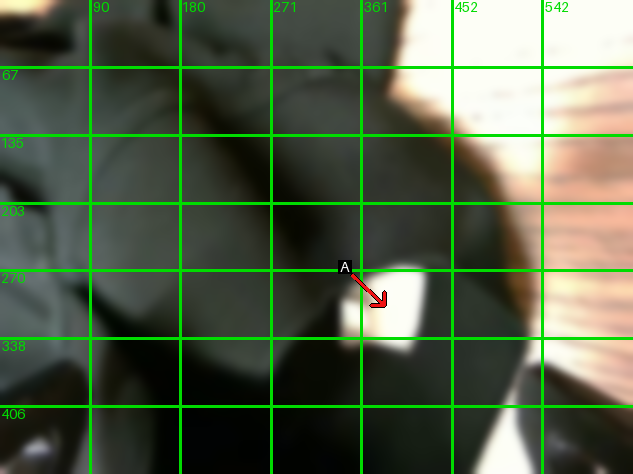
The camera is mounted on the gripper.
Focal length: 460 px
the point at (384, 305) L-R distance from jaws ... 1.2 inches right
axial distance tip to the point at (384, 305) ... 2.7 inches
